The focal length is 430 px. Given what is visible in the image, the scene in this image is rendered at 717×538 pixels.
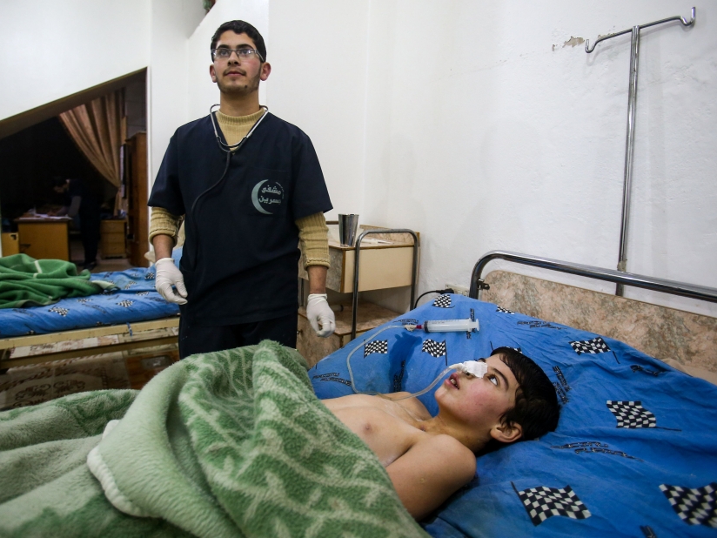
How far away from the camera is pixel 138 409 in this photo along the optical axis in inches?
30.9

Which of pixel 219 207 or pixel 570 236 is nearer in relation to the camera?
pixel 219 207

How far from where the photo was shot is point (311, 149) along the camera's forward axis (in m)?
1.68

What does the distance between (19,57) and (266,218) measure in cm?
362

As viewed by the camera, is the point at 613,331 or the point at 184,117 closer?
the point at 613,331

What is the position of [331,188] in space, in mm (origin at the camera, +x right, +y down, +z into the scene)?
(-189, -537, 2892)

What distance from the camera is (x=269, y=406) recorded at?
0.78 metres

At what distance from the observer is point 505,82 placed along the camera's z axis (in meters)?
2.09

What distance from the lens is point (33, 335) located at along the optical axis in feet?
6.60

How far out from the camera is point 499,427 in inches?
49.1

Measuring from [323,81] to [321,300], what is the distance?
175 cm

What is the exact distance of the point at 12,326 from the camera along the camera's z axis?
195 cm

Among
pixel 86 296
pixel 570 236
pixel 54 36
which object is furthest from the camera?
pixel 54 36

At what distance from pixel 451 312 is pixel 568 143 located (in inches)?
33.3

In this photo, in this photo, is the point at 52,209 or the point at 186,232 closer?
the point at 186,232

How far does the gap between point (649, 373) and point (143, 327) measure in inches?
86.9

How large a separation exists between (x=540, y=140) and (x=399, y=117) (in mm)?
1031

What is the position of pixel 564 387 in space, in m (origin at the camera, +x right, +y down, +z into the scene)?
(0.61, 0.35, 1.34)

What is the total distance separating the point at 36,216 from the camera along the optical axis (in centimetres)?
541

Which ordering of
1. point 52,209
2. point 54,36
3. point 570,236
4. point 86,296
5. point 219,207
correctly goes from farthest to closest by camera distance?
point 52,209 > point 54,36 > point 86,296 > point 570,236 > point 219,207

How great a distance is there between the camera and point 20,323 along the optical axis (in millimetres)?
1966

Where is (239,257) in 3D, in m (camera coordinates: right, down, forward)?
(-0.43, -0.04, 1.52)

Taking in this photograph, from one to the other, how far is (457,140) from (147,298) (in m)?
1.88
